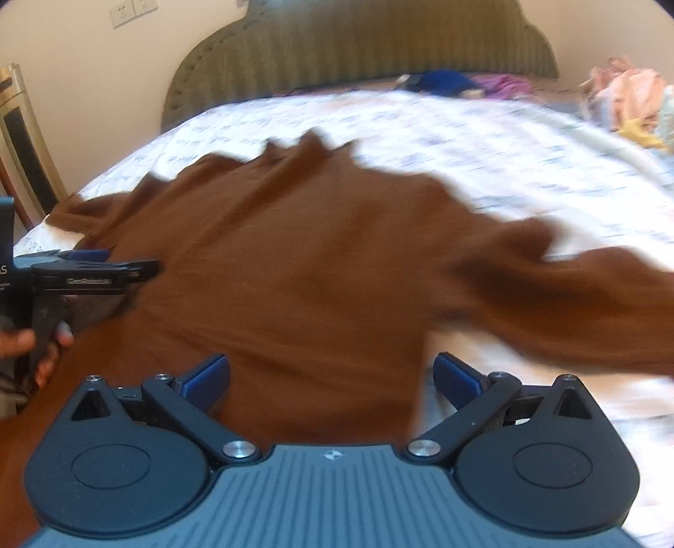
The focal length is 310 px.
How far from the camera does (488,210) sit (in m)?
0.242

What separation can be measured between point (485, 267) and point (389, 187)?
0.427 ft

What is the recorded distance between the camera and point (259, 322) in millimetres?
184

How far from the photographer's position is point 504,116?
38.5cm

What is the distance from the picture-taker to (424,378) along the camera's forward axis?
142 mm

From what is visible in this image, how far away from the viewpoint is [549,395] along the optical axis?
0.070 meters

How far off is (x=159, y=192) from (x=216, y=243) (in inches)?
7.30

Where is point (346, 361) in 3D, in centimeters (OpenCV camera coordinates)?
(0.7, 3.9, 15.5)

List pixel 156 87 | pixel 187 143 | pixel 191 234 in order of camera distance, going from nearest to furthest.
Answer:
pixel 191 234
pixel 187 143
pixel 156 87

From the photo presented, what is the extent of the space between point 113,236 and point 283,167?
0.214m

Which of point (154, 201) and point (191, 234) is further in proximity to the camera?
point (154, 201)

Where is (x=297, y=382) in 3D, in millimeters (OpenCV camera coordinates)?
(-18, 50, 152)

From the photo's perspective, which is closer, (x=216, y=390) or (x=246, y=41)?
(x=216, y=390)

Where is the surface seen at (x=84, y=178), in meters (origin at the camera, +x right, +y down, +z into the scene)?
(-0.924, -0.389, 0.846)

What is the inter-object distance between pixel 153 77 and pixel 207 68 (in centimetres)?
20.0

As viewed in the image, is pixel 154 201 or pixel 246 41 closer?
pixel 154 201

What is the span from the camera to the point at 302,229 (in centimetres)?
23.6

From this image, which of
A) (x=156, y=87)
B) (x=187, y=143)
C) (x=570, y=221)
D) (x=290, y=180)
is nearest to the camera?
(x=570, y=221)

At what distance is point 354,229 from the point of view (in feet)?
0.741

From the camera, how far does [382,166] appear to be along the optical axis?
328mm

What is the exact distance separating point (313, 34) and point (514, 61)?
114.1cm

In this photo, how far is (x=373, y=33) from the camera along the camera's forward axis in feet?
3.084

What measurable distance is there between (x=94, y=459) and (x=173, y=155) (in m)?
0.552
